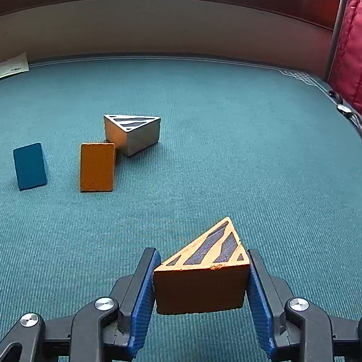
Prompt: between the orange block at (98, 168) and the orange wedge at (199, 289) which is further from camera
Response: orange block

Prompt: Before I do anything, I need to know how wide the orange wedge at (199, 289) is. Give it in centimeters. Just the number.
Response: 4

Prompt: Estimate the real-world distance between the orange wedge at (199, 289) and the silver wedge at (132, 134). Give it in centimeters. Just the number.
Response: 17

Prompt: How wide must the gripper open to fit around the silver wedge at (132, 134)? Give it in centimeters. Just the number.
Response: 4

Prompt: I'd like to know the distance between the orange block at (98, 168) and the blue block at (31, 167). Give it in centimeters. Just the number.
Response: 7

